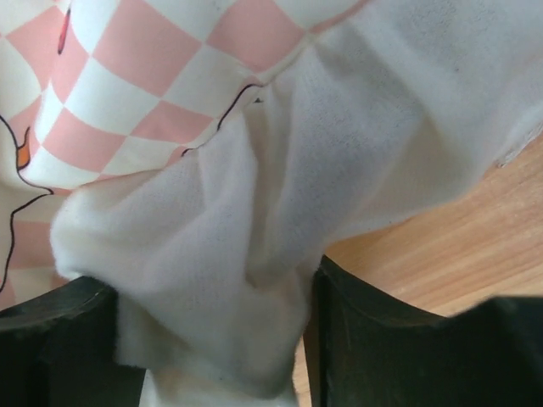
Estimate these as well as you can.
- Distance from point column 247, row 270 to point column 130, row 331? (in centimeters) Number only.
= 3.8
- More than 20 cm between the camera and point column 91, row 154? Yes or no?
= No.
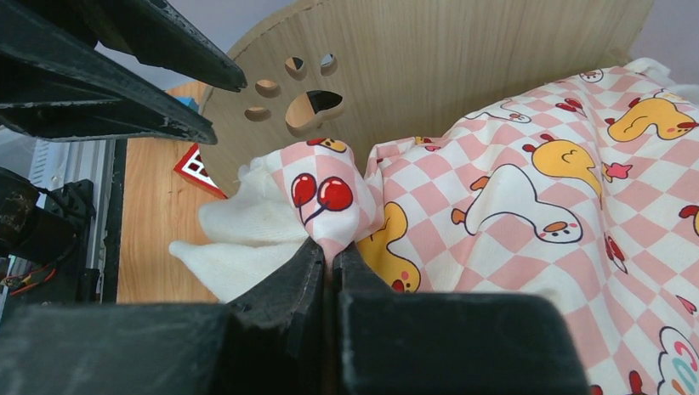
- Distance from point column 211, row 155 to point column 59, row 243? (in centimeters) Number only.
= 32.9
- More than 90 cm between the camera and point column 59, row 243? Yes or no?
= No.
